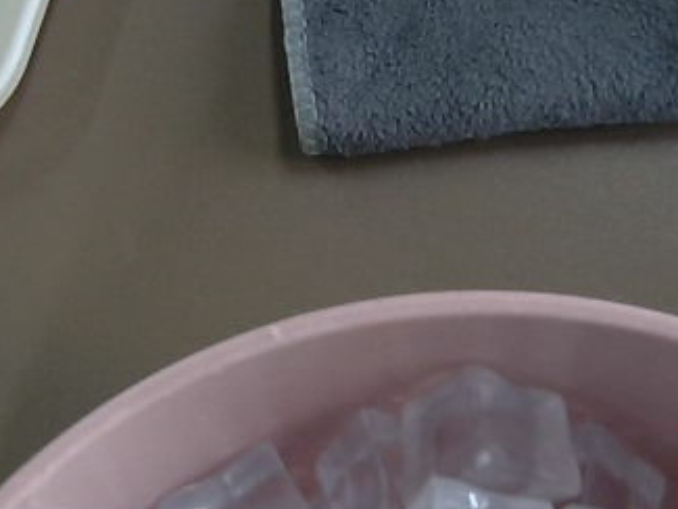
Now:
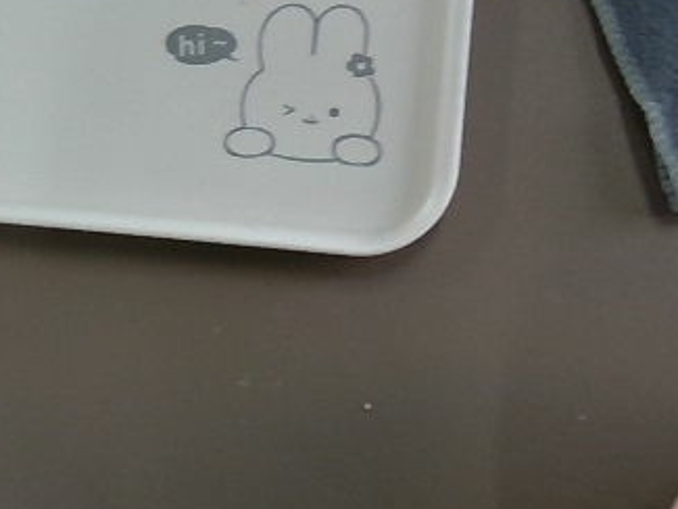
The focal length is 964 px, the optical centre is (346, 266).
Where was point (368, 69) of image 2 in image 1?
out of view
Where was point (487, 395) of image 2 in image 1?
[7, 367]
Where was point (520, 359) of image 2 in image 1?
[62, 325]
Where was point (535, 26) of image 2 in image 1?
out of view
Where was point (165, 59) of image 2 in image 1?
out of view
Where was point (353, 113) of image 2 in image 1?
out of view
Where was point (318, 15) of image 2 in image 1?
out of view
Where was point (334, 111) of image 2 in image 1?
out of view
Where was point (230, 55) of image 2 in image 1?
out of view
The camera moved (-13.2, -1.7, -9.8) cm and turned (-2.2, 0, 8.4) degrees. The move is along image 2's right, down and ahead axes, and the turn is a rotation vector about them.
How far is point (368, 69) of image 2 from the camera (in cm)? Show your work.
In image 1: out of view, so can't triangulate
Depth ≈ 36.7 cm
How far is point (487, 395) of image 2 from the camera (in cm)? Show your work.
In image 1: (7, 367)
Lens distortion: small
Without the rotation = (7, 367) rotated by (2.2, 0, -8.4) degrees = (24, 378)
Parallax in x = 24 - 487 = -463 px
Pixels from centre = 24 - 346 = -322 px
Depth = (focal length × move right - pixels from centre × move ahead) / parallax = (964 × (-13.2) - (-322) × (-9.8)) / (-463) = (-12724.8 - 3155.6) / (-463) = -15880.4 / (-463) = 34.3 cm
